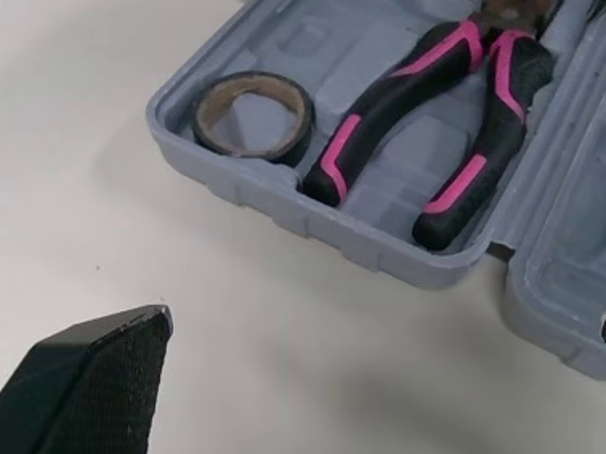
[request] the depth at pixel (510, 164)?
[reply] 21 centimeters
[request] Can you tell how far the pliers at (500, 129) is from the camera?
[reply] 21 centimeters
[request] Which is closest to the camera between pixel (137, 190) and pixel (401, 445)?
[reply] Pixel (401, 445)
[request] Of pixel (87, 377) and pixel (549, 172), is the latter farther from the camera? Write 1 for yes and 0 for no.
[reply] 1
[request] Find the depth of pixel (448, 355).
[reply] 19 centimeters
